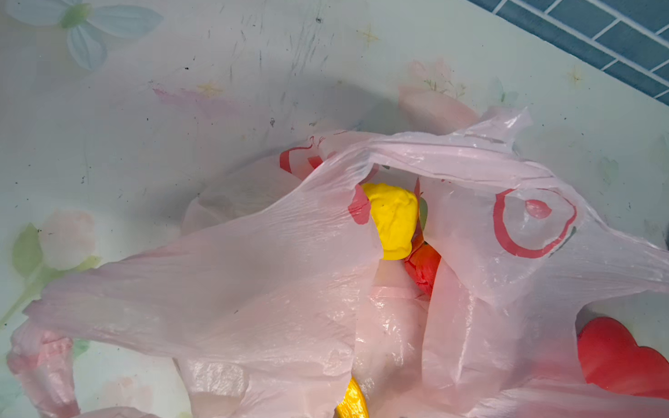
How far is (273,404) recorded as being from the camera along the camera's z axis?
16.0 cm

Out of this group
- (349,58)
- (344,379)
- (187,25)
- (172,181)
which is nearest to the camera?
(344,379)

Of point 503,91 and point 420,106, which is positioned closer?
point 420,106

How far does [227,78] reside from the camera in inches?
12.67

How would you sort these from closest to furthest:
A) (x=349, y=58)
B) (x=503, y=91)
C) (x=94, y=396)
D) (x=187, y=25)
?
(x=94, y=396) → (x=187, y=25) → (x=349, y=58) → (x=503, y=91)

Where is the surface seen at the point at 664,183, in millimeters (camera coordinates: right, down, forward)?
(527, -35, 503)

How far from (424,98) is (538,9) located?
9.87 inches

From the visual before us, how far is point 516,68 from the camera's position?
18.10 inches

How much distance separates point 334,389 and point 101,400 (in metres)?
0.188

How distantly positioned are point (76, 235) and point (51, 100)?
0.364 ft

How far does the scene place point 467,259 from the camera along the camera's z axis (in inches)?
9.22

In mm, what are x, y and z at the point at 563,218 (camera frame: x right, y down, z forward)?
(152, 7, 205)

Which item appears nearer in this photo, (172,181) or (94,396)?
(94,396)

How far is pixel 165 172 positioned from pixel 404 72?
0.950 ft

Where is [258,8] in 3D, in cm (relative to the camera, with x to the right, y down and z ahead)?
(-8.2, -19.5, 35.6)

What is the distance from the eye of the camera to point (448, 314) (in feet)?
0.841

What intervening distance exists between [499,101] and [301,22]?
0.272 m

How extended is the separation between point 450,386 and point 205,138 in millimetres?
305

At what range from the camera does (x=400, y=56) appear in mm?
400

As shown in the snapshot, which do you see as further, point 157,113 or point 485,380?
point 157,113

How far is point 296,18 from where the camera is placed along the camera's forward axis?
1.206ft

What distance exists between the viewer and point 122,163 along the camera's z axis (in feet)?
0.884

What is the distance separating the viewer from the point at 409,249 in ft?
0.939
